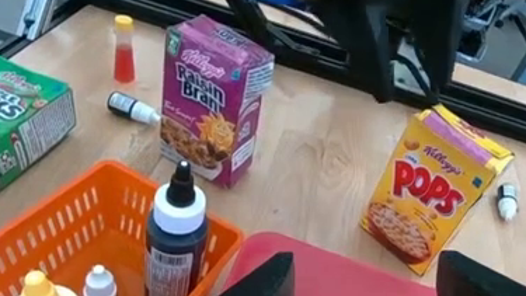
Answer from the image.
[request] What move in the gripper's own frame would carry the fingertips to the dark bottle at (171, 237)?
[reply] It's 0.092 metres to the left, 0.054 metres down and 0.126 metres forward.
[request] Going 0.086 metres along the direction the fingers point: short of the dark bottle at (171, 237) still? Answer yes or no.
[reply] yes
